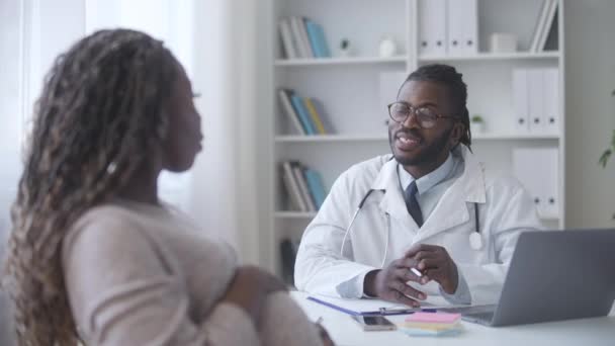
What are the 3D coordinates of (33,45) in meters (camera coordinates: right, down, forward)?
(-0.83, -0.39, 2.22)

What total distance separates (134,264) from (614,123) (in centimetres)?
340

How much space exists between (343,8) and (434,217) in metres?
2.23

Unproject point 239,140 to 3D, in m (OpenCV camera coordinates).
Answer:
(-0.33, -0.16, 3.59)

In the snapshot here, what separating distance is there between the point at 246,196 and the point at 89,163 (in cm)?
269

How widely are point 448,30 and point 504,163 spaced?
742 mm

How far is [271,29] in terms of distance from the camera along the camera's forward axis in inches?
149

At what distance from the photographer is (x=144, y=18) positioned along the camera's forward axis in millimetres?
3059

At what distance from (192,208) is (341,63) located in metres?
1.12

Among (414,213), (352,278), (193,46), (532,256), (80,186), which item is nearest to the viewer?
(80,186)

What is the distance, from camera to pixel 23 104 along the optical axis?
7.07ft

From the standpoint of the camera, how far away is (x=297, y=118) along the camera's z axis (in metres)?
3.82

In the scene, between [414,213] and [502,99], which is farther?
[502,99]

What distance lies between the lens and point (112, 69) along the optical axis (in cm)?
94

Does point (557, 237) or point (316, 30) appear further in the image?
point (316, 30)

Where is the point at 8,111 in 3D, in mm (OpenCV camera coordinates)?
(-858, -176, 2105)

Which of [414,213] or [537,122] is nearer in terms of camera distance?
[414,213]

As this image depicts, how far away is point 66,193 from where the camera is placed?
3.04 feet

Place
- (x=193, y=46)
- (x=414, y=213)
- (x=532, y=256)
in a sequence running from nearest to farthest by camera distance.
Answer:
(x=532, y=256) < (x=414, y=213) < (x=193, y=46)

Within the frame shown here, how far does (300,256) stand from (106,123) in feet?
3.62

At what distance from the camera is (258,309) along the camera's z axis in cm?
97

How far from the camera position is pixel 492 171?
207 cm

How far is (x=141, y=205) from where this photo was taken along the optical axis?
3.19 ft
